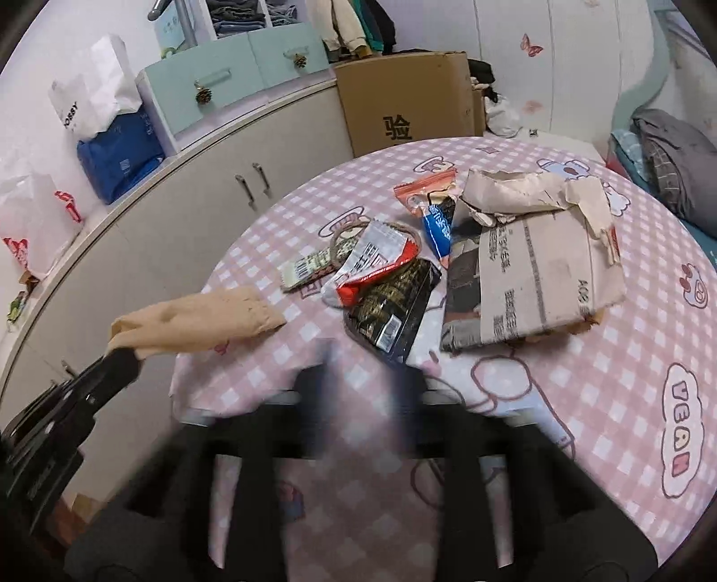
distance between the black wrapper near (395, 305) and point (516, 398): 90 mm
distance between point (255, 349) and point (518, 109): 1634 mm
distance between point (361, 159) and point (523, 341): 318 mm
